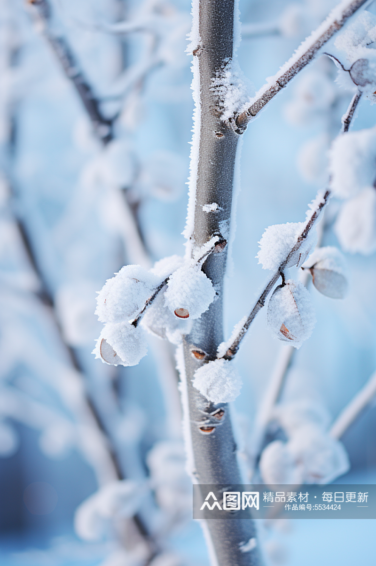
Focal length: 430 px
1. Would the snow-covered bud located at column 291, row 313 be more than 11 in from the camera in this shot?
No
2. Would the cluster of snowy buds located at column 151, row 298 be more than 3 in from the camera in this shot?
Yes
3. Would the spot at pixel column 285, row 320 be more than 3.4 in from the camera in this shot?
Yes
4. Would the spot at pixel column 351, row 231 be more than 11 in from the camera in this shot?
No
